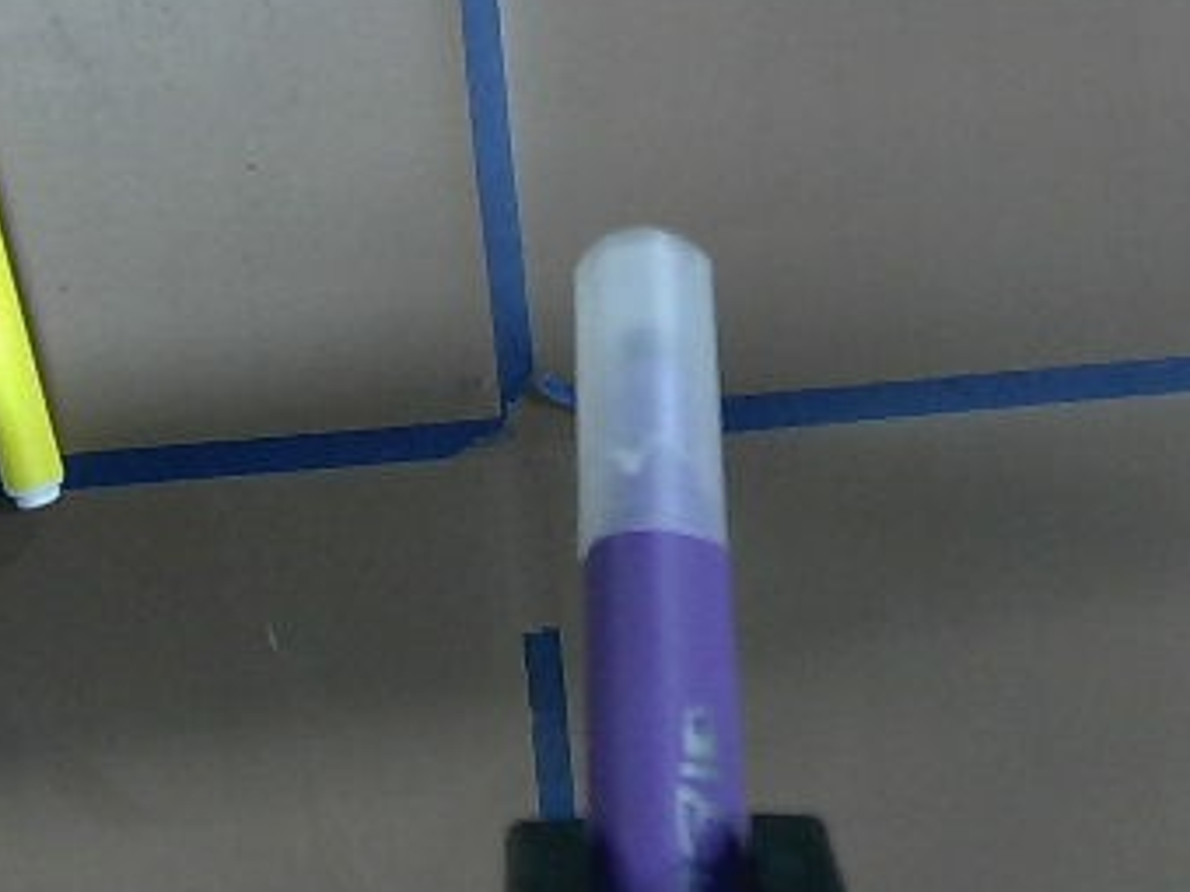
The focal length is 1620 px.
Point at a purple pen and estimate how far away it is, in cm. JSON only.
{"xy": [645, 376], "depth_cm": 17.9}
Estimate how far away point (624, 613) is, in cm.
16.2
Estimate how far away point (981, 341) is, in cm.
43.4
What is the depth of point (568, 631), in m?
0.45
